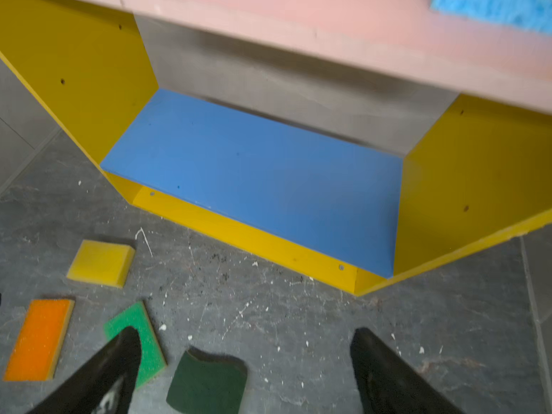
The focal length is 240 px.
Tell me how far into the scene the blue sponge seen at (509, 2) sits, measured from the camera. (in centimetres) 11.9 centimetres
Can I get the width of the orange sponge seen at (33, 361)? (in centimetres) 7.6 centimetres
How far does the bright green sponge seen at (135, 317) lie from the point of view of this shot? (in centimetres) 41.9 centimetres
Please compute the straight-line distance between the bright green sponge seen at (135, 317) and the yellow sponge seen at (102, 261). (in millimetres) 119 millimetres
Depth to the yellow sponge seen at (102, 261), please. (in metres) 0.453 metres
